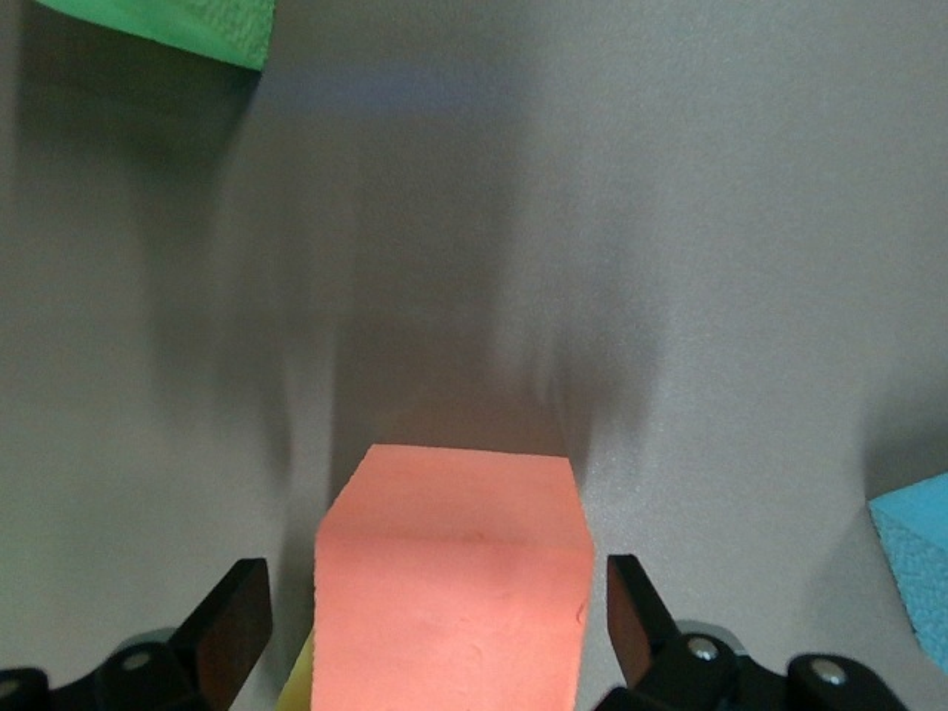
Question: If the image is revealed gradually from the bottom up, which of the green block seen at <228, 30> or the light blue block seen at <910, 517> appears last?
1) the green block
2) the light blue block
Answer: 1

Question: Ignoring the half of the frame that the light blue block seen at <910, 517> is in, which half remains to look at, right or left?
1) left
2) right
Answer: 1

Question: Looking through the camera, which side of the green block seen at <228, 30> does the light blue block seen at <910, 517> not sit on, right or left?
1) left
2) right
Answer: 1

Question: Of the orange block seen at <455, 551> and the green block seen at <228, 30>, how many sit further right in the photo than the green block seen at <228, 30>: one or none?
1) one
2) none
Answer: 1

